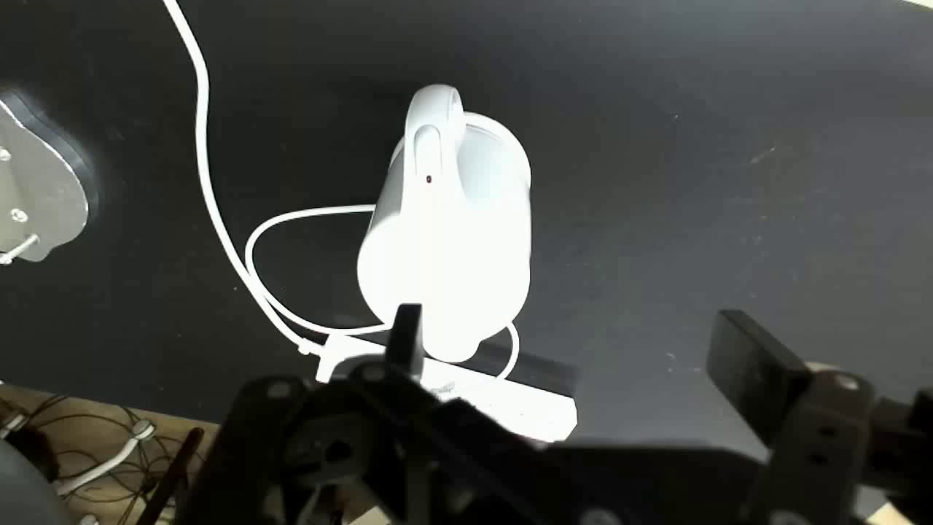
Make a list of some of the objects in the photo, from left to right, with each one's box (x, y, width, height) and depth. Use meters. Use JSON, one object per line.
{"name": "grey metal plate", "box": [0, 92, 88, 169], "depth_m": 0.538}
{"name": "white power cable", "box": [55, 419, 101, 77], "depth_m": 1.927}
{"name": "white power strip", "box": [316, 335, 261, 108], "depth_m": 0.686}
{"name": "white electric kettle", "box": [357, 85, 174, 277], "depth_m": 0.340}

